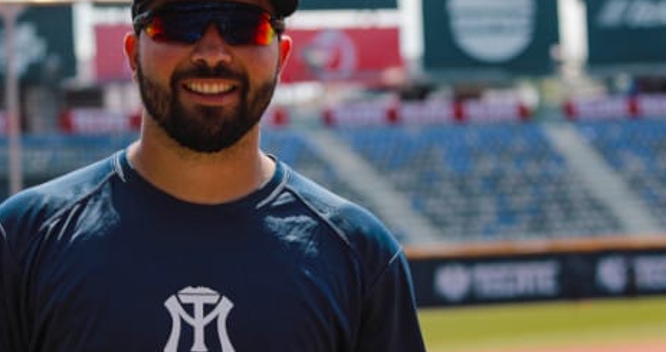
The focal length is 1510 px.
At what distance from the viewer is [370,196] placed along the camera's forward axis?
42.0 meters

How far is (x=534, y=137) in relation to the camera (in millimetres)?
45518

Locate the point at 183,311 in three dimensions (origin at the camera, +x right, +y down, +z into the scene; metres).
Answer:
(-0.28, 0.26, 2.85)

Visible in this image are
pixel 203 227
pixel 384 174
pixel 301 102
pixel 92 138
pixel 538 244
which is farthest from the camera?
pixel 301 102

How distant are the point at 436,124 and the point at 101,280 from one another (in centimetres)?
4240

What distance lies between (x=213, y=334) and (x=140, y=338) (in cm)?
14

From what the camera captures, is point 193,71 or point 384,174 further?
point 384,174

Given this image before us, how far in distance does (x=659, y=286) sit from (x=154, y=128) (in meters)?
35.9

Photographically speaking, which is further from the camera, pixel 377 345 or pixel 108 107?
pixel 108 107

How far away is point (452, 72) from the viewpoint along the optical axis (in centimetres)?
4403

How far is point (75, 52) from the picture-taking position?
3774cm

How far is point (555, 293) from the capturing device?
1461 inches

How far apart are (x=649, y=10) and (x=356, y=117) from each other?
932cm

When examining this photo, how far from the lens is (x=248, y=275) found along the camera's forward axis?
2909 mm

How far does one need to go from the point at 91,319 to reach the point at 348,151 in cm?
4088

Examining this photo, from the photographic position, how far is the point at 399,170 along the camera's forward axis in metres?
43.3

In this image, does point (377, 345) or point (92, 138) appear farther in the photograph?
point (92, 138)

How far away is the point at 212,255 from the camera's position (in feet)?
9.55

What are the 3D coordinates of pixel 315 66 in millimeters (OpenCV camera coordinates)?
(-496, -3115, 43284)

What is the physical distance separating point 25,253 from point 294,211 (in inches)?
21.3

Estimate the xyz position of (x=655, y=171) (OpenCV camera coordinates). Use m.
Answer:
(9.36, -0.12, 44.76)

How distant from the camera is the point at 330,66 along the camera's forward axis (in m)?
43.5

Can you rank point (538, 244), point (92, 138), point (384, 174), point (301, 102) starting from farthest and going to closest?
point (301, 102), point (384, 174), point (538, 244), point (92, 138)
